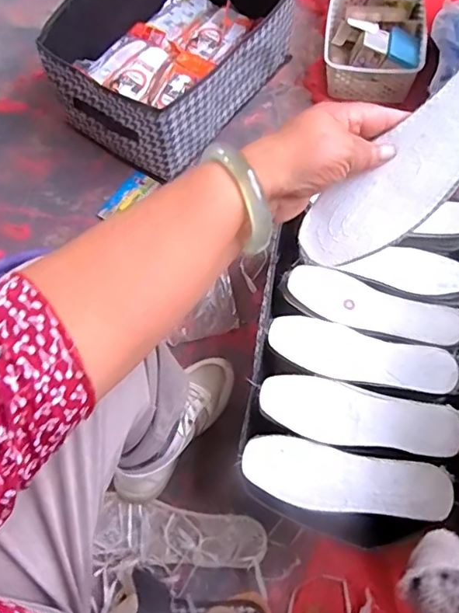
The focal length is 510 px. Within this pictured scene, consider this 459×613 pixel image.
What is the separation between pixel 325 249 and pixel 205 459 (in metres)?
0.509

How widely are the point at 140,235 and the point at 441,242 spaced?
55.0 centimetres

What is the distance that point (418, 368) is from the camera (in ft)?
2.070

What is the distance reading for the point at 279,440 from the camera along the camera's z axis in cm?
60.0

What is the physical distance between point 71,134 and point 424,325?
78.4 cm

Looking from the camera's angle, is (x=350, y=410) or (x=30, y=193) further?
(x=30, y=193)

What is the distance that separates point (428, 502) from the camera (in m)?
0.568

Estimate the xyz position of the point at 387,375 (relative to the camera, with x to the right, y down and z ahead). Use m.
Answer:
(0.199, 0.087, 0.633)

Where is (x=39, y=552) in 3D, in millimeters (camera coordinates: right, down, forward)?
(-144, 187, 394)

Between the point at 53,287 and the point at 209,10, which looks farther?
the point at 209,10

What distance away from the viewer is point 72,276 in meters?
0.288

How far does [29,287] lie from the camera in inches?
11.09

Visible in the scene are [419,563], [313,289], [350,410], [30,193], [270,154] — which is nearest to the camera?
[419,563]

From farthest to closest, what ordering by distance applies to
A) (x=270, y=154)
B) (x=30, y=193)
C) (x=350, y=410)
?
(x=30, y=193)
(x=350, y=410)
(x=270, y=154)

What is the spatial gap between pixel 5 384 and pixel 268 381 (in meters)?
0.386

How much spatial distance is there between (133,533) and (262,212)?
587 millimetres

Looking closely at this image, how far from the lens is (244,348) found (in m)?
0.844

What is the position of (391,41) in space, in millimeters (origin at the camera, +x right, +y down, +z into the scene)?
(326, -533, 996)

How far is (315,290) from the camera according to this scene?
0.675 meters

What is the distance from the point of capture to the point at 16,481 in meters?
0.281

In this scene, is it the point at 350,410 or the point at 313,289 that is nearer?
the point at 350,410

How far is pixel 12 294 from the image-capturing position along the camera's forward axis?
0.278 m

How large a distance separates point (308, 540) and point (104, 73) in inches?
36.24
